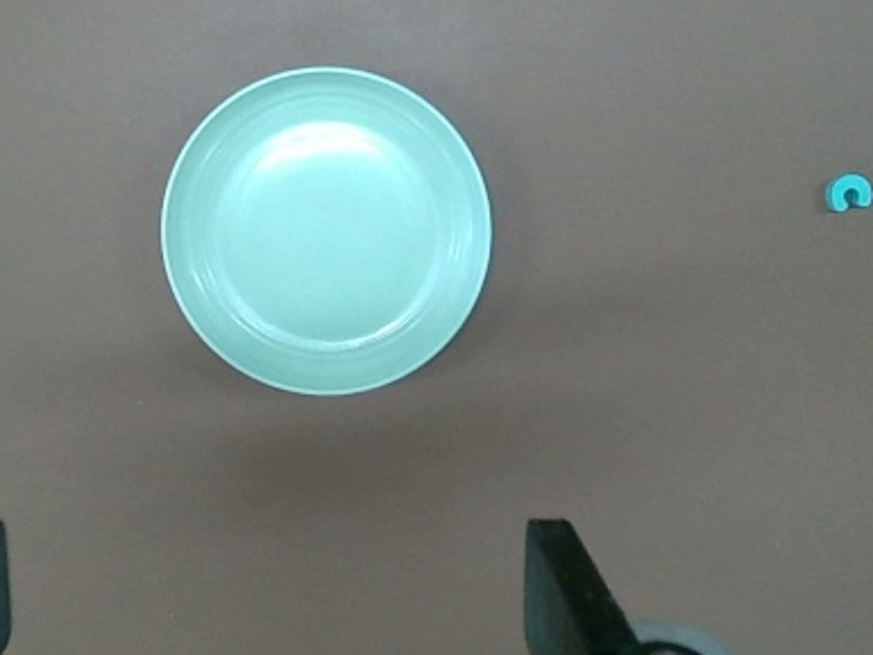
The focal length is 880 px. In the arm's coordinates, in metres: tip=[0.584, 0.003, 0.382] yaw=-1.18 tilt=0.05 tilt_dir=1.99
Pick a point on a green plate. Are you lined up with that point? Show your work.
Green plate: at (325, 214)
Where the gripper would land: (338, 252)
Offset right in the image: about -0.008 m
Offset up in the image: about 0.024 m
Image right, in the arm's axes = (cos(yaw), sin(yaw)) = (cos(-1.18), sin(-1.18)) = (0.381, -0.925)
Image up, in the arm's axes = (-sin(yaw), cos(yaw)) = (0.925, 0.381)
Move = offset right * image right + offset up * image up = -0.008 * (0.381, -0.925) + 0.024 * (0.925, 0.381) = (0.019, 0.017) m
Target = tip + move = (0.584, 0.003) + (0.019, 0.017) = (0.603, 0.020) m
Distance to move = sqrt(0.019^2 + 0.017^2) = 0.025 m
Lined up (within 0.02 m)? 0.025 >= 0.02, so no
